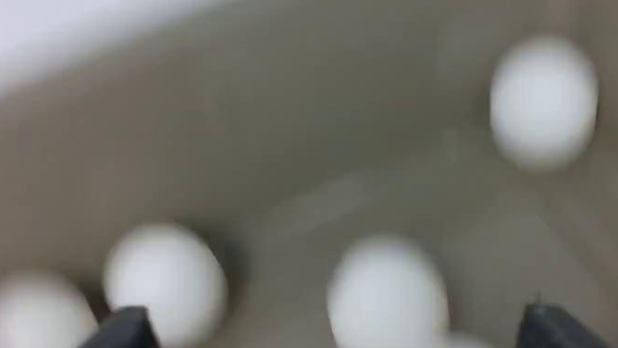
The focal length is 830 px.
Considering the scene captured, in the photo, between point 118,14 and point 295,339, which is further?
point 295,339

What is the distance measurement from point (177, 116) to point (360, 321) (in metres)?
0.099

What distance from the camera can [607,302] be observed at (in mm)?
331

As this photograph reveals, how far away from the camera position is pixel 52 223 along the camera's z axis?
11.68 inches

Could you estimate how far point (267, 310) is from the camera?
35.0 cm

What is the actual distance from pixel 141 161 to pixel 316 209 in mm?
80

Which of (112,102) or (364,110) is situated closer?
(112,102)

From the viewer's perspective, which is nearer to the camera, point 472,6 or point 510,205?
point 472,6

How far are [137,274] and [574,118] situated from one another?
0.185 metres

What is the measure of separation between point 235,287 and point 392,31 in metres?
0.123

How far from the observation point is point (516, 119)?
345 millimetres

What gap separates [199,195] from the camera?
315mm

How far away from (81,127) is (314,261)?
11.9 centimetres

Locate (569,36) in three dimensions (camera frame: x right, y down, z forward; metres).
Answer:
(0.106, -0.056, 0.338)

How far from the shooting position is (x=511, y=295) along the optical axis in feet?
1.114

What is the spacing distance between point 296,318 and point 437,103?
10.6 cm

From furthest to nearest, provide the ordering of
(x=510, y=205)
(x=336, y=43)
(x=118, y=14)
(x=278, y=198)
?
1. (x=510, y=205)
2. (x=278, y=198)
3. (x=336, y=43)
4. (x=118, y=14)

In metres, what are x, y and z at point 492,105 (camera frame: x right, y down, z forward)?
(0.077, -0.029, 0.348)

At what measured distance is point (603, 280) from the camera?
33.7 centimetres

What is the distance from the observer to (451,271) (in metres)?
0.353

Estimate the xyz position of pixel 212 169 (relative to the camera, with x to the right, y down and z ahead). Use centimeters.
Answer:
(-3.6, -0.2, 31.0)

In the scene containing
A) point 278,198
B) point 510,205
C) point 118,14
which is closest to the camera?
point 118,14

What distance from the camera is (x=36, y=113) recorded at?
275 millimetres
